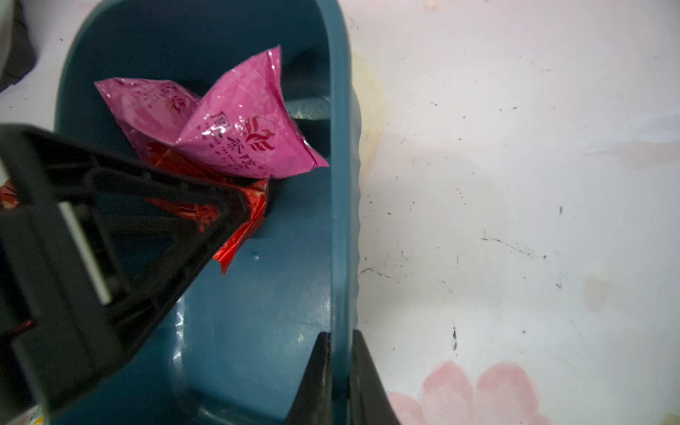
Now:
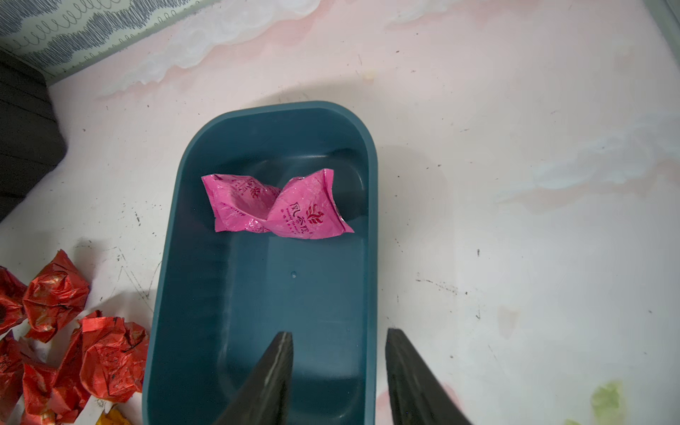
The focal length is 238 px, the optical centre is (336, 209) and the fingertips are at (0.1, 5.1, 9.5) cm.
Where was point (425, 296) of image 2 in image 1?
[493, 258]
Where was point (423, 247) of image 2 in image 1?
[490, 200]
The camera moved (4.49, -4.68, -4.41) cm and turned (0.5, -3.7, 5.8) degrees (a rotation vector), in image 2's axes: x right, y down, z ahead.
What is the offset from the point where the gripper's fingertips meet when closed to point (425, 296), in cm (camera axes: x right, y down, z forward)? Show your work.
Match in image 1: (493, 258)
Lens distortion: small
Corrected for the turn = (493, 258) rotated by (-0.5, 3.7, -5.8) degrees = (521, 245)
Shift in x = 521 - 425 = 96 px
Pixels from centre = 521 - 336 = 185 px
Depth = (focal length × move right - pixels from centre × move ahead) / shift = (238 × 4.49 - 185 × (-4.41)) / 96 = (1068.62 - (-815.85)) / 96 = 1884.47 / 96 = 19.6 cm
Right of the camera ≈ 7.4 cm
Down from the camera ≈ 6.8 cm
From the fingertips = (right, down, depth) - fingertips = (7.4, 6.8, 19.6) - (0.1, 5.1, 9.5) = (7.3, 1.7, 10.1) cm
Between the fingers? no
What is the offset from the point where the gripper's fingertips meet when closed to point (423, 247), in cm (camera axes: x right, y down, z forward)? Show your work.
Match in image 1: (490, 200)
Lens distortion: small
Corrected for the turn = (490, 200) rotated by (-0.5, 3.7, -5.8) degrees = (511, 185)
Shift in x = 511 - 423 = 88 px
Pixels from centre = 511 - 336 = 175 px
Depth = (focal length × move right - pixels from centre × move ahead) / shift = (238 × 4.49 - 175 × (-4.41)) / 88 = (1068.62 - (-771.75)) / 88 = 1840.37 / 88 = 20.9 cm
Right of the camera ≈ 7.6 cm
Down from the camera ≈ 3.1 cm
From the fingertips = (right, down, depth) - fingertips = (7.6, 3.1, 20.9) - (0.1, 5.1, 9.5) = (7.5, -2.0, 11.4) cm
Between the fingers? no
